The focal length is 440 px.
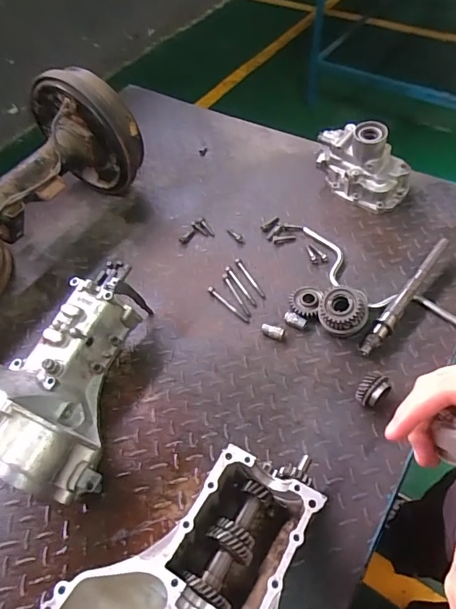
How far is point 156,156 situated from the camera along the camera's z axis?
1081 mm

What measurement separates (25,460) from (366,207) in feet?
2.582

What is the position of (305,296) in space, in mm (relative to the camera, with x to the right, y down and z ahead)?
(142, -15, 816)

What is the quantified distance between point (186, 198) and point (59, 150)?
280 millimetres

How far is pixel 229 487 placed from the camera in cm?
61.5

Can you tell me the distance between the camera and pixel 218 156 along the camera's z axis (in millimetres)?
1081

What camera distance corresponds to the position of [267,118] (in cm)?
226.7

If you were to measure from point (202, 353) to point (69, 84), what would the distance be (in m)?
0.564

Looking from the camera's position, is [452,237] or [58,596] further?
[452,237]

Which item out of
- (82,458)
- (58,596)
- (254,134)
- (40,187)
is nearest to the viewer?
(58,596)

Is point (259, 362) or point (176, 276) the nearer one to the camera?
point (259, 362)

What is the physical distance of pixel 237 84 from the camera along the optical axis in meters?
2.345

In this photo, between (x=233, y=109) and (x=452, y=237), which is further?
(x=233, y=109)

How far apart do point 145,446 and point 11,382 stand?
22.0 cm

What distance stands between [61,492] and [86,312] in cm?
27.0

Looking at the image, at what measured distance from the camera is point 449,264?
2.774 ft

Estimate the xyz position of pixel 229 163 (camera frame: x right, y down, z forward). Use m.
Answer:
(0.002, -0.340, 1.070)

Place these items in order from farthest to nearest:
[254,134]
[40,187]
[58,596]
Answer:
[254,134]
[40,187]
[58,596]

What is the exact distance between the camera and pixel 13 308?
2.837 feet

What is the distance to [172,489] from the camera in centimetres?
64.9

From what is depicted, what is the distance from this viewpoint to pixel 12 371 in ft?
2.205

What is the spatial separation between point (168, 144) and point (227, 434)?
73.8 cm

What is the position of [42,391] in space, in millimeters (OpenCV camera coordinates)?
(-271, 127, 647)
